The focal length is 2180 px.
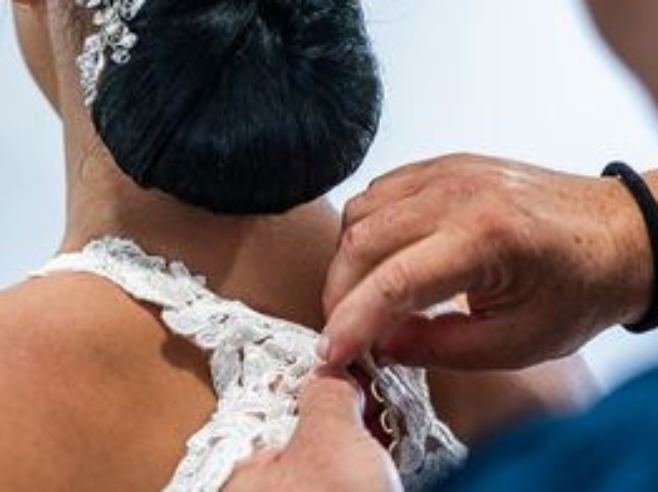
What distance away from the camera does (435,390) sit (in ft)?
3.60

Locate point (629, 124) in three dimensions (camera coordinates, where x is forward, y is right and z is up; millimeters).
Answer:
(2998, 406, 164)

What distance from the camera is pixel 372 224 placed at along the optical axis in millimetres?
1008

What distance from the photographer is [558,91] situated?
297cm

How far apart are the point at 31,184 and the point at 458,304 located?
7.28ft

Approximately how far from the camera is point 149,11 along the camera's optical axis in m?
0.99

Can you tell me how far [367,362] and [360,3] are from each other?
0.17 metres

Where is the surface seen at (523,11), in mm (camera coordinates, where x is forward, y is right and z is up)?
(2967, 260, 315)

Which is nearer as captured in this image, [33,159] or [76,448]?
[76,448]

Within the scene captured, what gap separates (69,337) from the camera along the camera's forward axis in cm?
99

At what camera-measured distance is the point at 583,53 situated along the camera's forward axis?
2991mm

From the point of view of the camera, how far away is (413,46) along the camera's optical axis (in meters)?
2.92

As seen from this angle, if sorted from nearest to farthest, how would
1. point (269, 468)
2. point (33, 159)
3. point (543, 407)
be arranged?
1. point (269, 468)
2. point (543, 407)
3. point (33, 159)

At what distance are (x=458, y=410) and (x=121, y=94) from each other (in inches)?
9.6

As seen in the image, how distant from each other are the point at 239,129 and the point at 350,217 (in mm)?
74

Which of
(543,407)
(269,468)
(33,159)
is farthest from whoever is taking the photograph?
(33,159)

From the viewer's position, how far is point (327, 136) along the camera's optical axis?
1005 millimetres

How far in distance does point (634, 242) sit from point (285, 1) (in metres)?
0.23

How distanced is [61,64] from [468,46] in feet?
6.23

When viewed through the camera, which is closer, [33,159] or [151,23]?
[151,23]

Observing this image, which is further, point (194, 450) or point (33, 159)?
point (33, 159)

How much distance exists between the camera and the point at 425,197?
102cm

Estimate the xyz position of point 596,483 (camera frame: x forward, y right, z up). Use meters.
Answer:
(0.45, 0.06, -0.05)
